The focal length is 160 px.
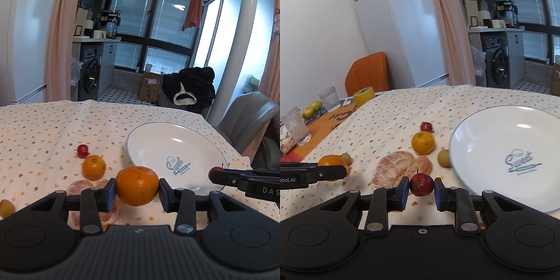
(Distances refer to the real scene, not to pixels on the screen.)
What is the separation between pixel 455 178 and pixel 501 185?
0.066 m

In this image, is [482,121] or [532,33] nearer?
[482,121]

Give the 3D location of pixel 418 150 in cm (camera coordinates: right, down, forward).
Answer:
(-0.3, 1.7, 26.2)

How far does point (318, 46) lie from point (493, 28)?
164.3 cm

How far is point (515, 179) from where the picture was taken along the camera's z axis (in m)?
0.179

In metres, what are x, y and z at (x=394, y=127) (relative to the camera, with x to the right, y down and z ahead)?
(-0.059, -0.030, 0.370)

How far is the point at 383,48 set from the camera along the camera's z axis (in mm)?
1016

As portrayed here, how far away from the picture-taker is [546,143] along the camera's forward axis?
0.649 ft

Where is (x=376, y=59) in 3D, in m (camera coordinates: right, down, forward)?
(-0.325, -0.596, 1.050)

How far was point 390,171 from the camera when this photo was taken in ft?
0.788

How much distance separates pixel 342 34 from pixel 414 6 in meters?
0.660

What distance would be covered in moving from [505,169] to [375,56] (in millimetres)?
1182

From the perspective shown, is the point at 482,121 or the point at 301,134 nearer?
the point at 482,121

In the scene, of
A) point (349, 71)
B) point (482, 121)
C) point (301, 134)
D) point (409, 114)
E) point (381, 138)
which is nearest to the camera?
point (482, 121)

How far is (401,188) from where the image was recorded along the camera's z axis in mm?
105

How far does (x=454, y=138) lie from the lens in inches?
8.84

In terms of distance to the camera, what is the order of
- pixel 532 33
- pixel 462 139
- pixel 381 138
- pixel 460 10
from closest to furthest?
pixel 462 139, pixel 381 138, pixel 460 10, pixel 532 33

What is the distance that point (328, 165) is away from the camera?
0.572ft

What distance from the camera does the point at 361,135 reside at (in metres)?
0.378

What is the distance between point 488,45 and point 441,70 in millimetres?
710

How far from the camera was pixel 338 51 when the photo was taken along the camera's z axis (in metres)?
1.069

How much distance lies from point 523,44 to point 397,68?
7.088 ft

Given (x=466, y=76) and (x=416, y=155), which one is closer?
(x=416, y=155)
